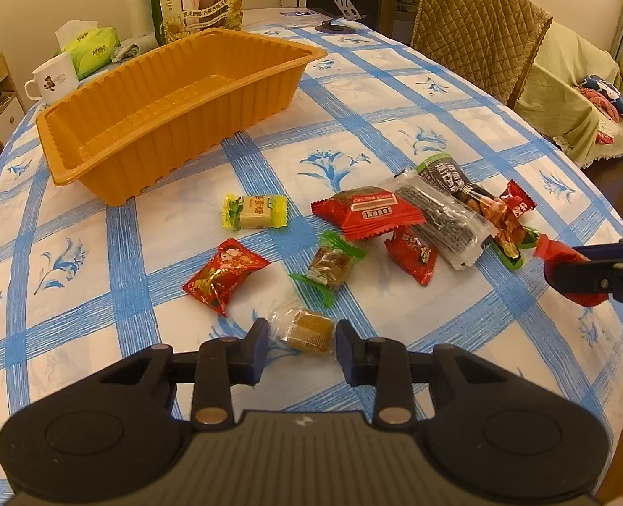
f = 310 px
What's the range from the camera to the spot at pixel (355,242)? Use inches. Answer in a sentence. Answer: From the viewpoint of this photo, the spot at pixel (355,242) is 8.2 inches away.
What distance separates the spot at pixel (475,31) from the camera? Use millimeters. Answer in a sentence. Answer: Along the camera's viewing axis, the spot at pixel (475,31) is 644 millimeters out.
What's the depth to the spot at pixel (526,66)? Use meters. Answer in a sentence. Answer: The spot at pixel (526,66) appears at a camera distance of 0.598 meters.
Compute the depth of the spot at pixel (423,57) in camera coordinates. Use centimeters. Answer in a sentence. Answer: The range from the camera to the spot at pixel (423,57) is 45.5 centimeters.
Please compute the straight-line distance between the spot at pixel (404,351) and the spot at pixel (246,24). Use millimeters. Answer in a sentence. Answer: Taking depth into account, the spot at pixel (404,351) and the spot at pixel (246,24) are 764 millimeters apart.
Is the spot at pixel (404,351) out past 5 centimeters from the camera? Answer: yes
